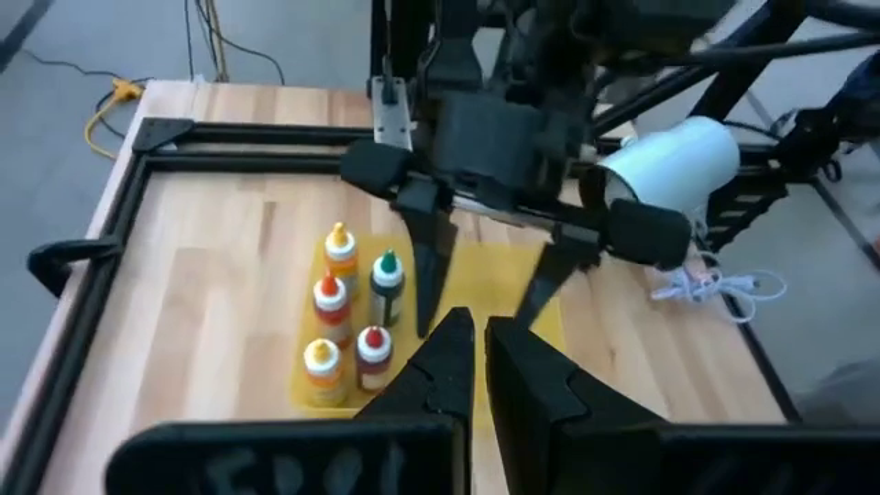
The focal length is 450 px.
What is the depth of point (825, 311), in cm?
170.2
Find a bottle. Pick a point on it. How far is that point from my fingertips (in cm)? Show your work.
Where the fingertips would meet: at (485, 329), depth: about 11.0 cm
Bottle: at (374, 338), depth: about 36.8 cm
Forward = object depth - fingertip depth = 36.8 - 11.0 = 25.8 cm
Right of the fingertips: about -6.7 cm
Down from the fingertips: about 5.3 cm
Total distance = sqrt(forward^2 + right^2 + down^2) = sqrt(25.8^2 + (-6.7)^2 + 5.3^2) = 27.2 cm
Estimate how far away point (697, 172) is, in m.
0.49
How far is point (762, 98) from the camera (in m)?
2.07
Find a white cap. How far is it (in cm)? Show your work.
Location: (319, 369)
Opposite edges: (304, 357), (340, 357)
Size in the image = 340 - 304 = 36 px
Real size: about 2.8 cm
Depth = focal length * real size / size in the image = 450 * 2.8 / 36 = 35.0 cm
